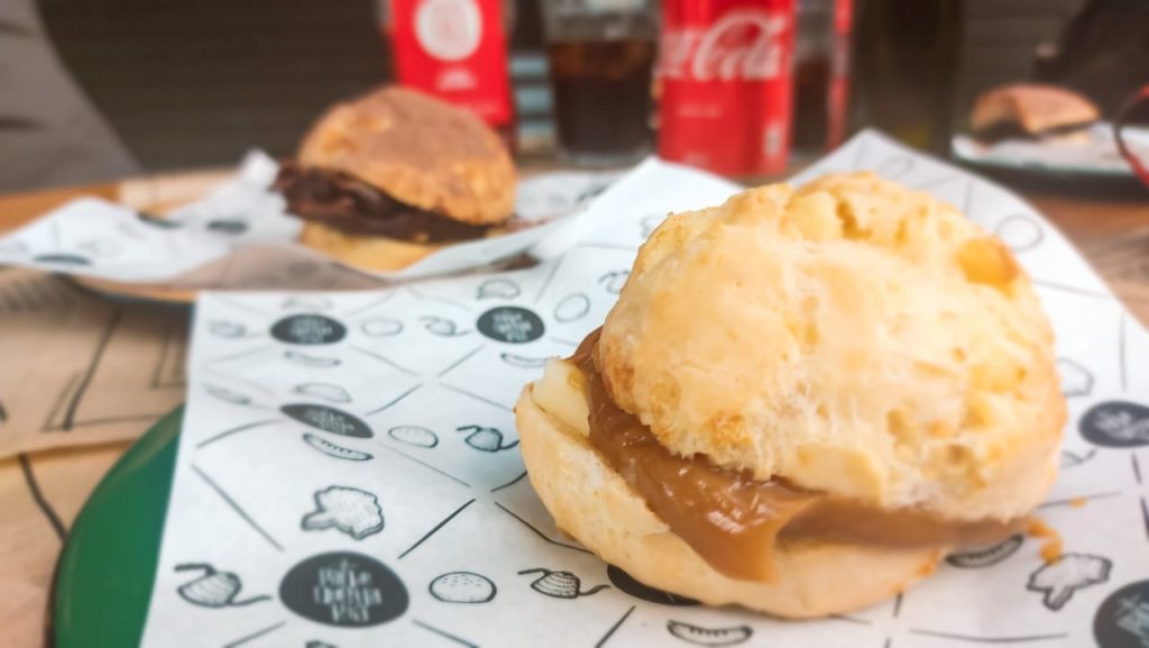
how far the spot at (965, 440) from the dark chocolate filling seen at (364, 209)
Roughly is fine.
~24 centimetres

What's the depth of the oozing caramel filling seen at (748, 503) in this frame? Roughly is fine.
~23 centimetres

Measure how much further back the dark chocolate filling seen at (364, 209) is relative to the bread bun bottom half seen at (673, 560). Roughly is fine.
~19 centimetres

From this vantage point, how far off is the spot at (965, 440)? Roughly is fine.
~22 centimetres

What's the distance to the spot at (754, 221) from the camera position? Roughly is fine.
~25 centimetres

